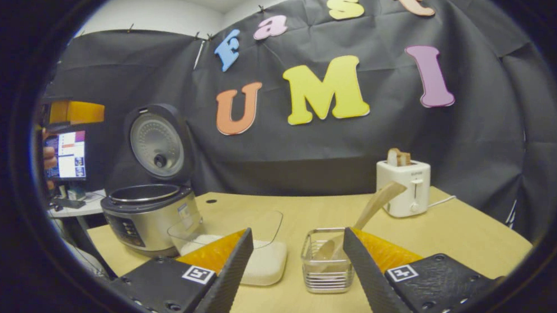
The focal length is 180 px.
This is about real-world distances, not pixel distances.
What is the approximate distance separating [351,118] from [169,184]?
25.32 inches

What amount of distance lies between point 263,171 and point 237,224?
0.387m

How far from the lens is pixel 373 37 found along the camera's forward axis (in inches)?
21.74

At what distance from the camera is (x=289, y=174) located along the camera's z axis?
0.799 metres

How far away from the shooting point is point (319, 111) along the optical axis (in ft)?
2.305

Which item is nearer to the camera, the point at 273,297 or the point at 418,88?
the point at 273,297

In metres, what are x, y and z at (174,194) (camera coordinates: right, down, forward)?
(-0.222, 0.088, 0.334)

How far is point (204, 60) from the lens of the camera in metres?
1.177

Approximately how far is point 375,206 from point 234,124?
2.906ft

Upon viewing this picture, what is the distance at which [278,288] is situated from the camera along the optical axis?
21.9 cm

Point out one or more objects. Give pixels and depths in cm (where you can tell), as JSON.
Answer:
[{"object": "toaster", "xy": [404, 189]}, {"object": "wire chopstick holder", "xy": [326, 262]}, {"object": "rice cooker", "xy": [149, 214], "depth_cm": 26.2}, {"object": "clear rice container", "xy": [253, 251]}, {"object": "wooden spoon", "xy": [369, 209], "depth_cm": 19.3}]

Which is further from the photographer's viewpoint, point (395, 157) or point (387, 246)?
point (395, 157)

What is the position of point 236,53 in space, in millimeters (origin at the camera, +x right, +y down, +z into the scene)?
(-294, -775, 1018)

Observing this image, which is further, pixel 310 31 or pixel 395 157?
pixel 310 31

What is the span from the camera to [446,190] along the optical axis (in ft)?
1.597

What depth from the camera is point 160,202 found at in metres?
0.288

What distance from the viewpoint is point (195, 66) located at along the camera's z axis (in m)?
1.221

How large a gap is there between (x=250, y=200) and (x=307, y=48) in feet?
2.763
